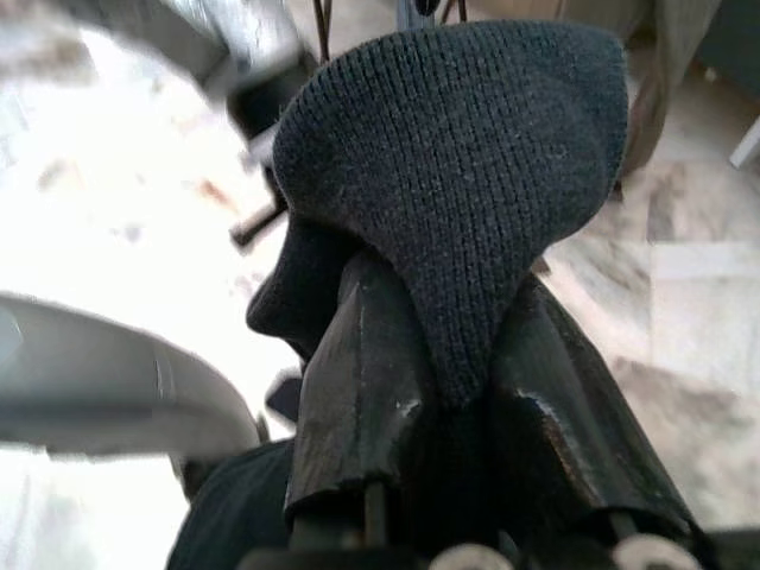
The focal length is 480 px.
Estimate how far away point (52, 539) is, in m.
0.761
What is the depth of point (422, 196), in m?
0.064
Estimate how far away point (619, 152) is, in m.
0.075
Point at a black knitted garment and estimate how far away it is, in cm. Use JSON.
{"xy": [453, 149], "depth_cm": 6.3}
